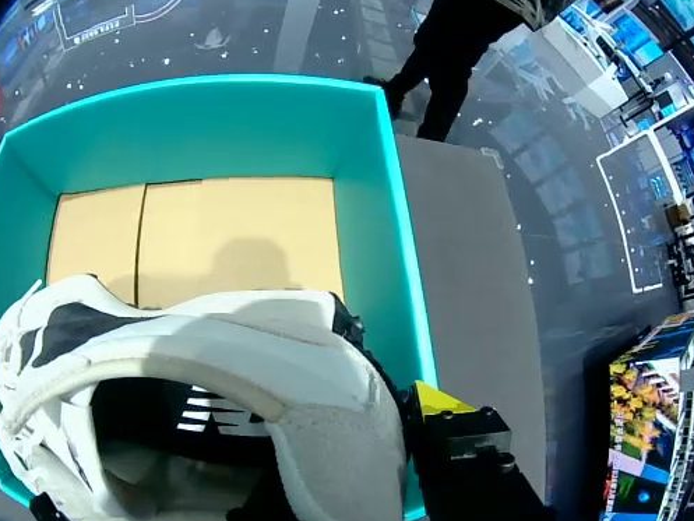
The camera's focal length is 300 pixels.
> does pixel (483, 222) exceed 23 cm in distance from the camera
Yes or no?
Yes
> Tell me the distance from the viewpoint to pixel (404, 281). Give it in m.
Approx. 0.168 m
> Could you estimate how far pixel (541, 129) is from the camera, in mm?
Approx. 1831 mm
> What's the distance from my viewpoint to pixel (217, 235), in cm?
Approx. 27.1 cm
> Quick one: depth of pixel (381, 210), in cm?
Approx. 19.5 cm
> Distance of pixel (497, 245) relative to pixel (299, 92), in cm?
Approx. 32.4 cm
